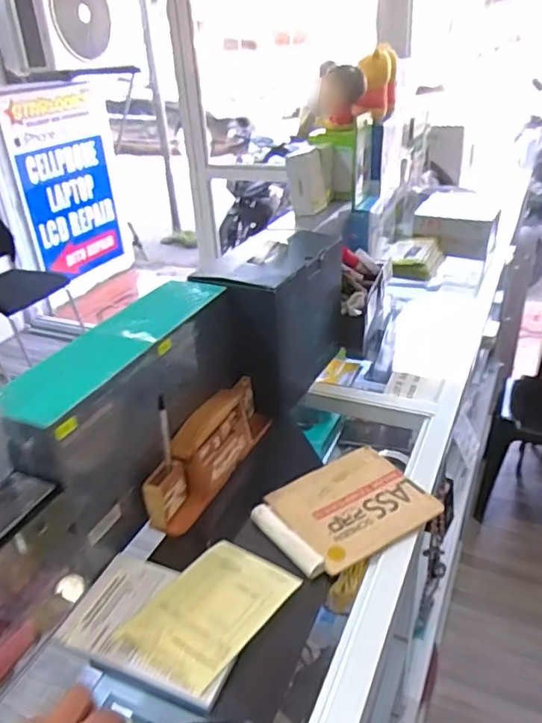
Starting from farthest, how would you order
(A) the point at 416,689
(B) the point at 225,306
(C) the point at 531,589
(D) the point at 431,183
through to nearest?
(C) the point at 531,589
(D) the point at 431,183
(A) the point at 416,689
(B) the point at 225,306

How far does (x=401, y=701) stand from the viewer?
1.146 metres

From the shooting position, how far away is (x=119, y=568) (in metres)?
0.581

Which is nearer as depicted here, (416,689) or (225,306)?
(225,306)

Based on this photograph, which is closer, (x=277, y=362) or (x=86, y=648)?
(x=86, y=648)

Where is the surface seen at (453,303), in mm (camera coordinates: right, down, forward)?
(573, -182, 1793)

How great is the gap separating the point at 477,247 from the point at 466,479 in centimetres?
73.8

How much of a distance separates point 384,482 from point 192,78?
81.09 inches

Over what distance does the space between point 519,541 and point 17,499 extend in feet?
5.895

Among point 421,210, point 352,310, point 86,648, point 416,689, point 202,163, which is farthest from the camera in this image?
point 202,163

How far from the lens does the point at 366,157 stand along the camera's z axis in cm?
107.8

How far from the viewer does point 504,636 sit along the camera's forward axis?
5.521ft

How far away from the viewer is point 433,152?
5.147ft

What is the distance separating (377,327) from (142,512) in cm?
90.7

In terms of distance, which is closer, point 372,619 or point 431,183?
point 372,619

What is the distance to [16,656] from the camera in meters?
0.485

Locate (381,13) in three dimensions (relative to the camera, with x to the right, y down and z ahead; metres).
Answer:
(0.362, -1.145, 1.878)

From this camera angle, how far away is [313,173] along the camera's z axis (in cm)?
95.0

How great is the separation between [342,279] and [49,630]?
0.638 m

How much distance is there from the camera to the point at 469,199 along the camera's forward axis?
1.382 metres

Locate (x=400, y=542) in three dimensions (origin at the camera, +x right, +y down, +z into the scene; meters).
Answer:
(0.136, 0.190, 0.600)

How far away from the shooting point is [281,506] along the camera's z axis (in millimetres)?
648

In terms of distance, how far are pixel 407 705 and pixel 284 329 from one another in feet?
2.876
